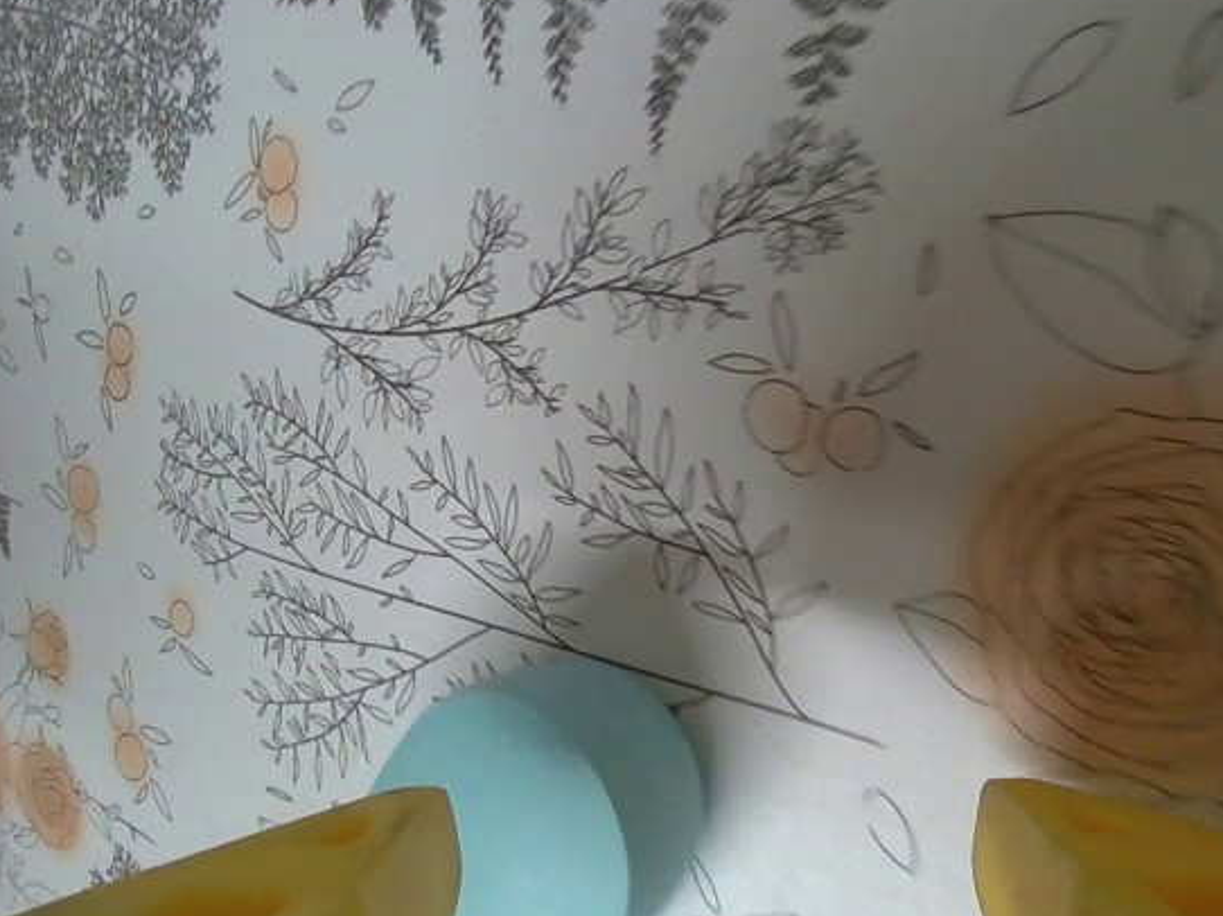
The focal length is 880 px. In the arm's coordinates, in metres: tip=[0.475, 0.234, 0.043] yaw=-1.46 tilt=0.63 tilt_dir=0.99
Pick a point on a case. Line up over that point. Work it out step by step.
Case: pixel (553, 829)
Spot straight below the gripper: (809, 749)
Offset right in the image ≈ -0.022 m
Offset up in the image ≈ -0.006 m
Image right, in the arm's axes = (cos(yaw), sin(yaw)) = (cos(-1.46), sin(-1.46)) = (0.111, -0.994)
Image up, in the arm's axes = (-sin(yaw), cos(yaw)) = (0.994, 0.111)
Move = offset right · image right + offset up · image up = -0.022 · (0.111, -0.994) + (-0.006) · (0.994, 0.111) = (-0.008, 0.021) m
Target = tip + move = (0.475, 0.234) + (-0.008, 0.021) = (0.467, 0.255) m
Length of the move = √((-0.008)² + 0.021²) = 0.022 m
Lined up already (within 0.02 m)? 0.022 ≥ 0.02, so no
